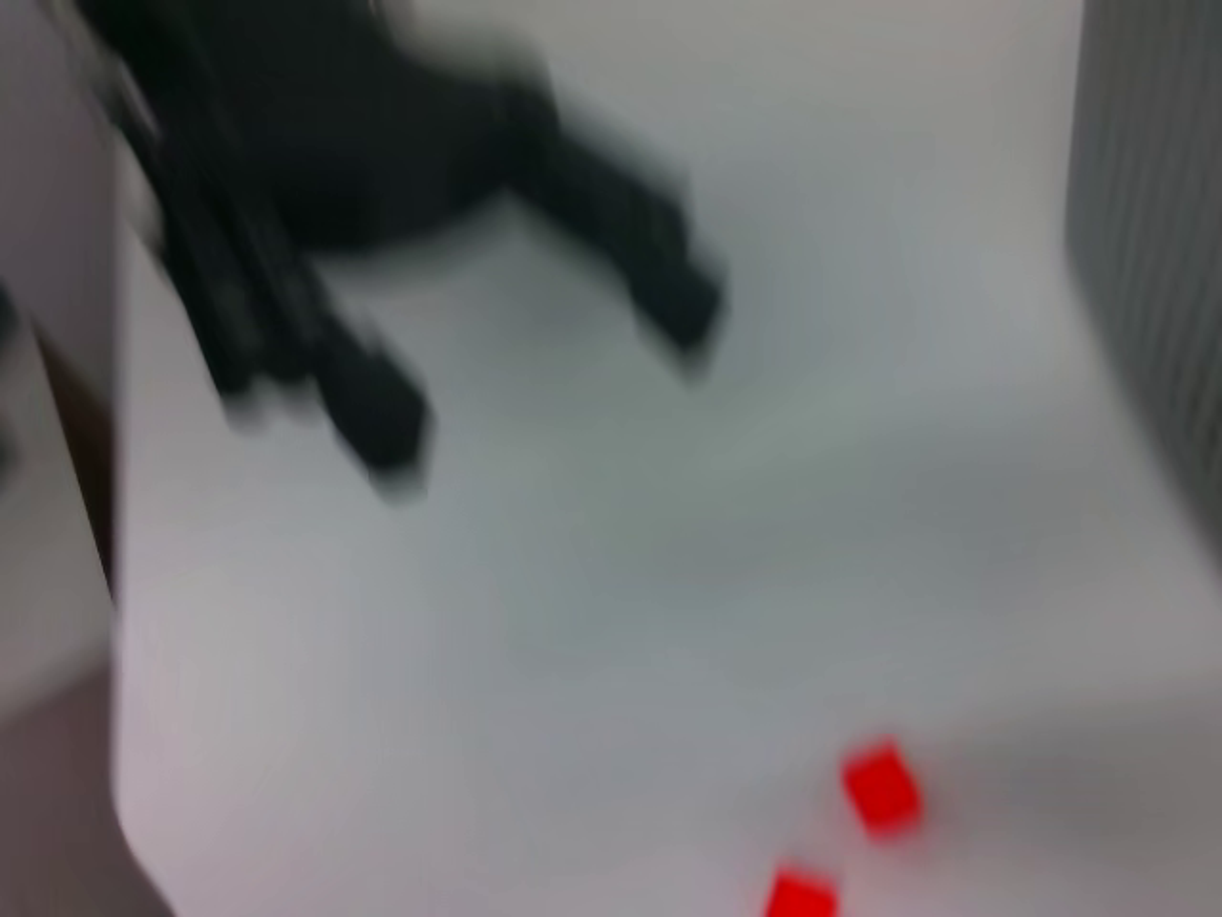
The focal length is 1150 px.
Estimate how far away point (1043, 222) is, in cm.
38.2
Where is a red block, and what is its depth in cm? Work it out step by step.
Pixel: (881, 784)
Edges: (863, 750), (904, 832)
Size in pixels = sqrt((904 - 863)**2 + (832 - 750)**2) = 92 px
Actual size ~ 2.3 cm
Distance = focal length * actual size / size in pixels = 1150 * 2.3 / 92 = 28.8 cm
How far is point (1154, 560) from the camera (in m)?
0.319
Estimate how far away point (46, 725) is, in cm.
74.6
